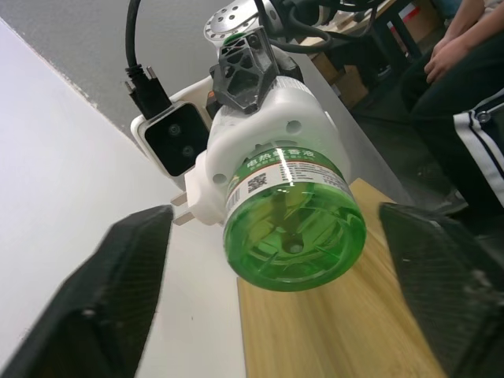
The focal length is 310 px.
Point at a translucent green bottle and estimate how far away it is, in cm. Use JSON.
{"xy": [294, 228], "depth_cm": 10.2}
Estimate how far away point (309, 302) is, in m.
0.414
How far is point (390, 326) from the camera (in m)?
0.306
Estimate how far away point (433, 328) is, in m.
0.075
